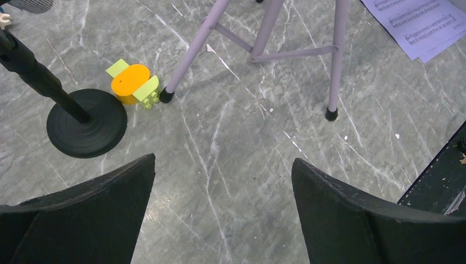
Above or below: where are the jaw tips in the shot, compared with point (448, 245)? Above
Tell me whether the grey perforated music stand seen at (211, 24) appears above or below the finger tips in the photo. Above
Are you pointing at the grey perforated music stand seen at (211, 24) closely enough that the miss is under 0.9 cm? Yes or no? No
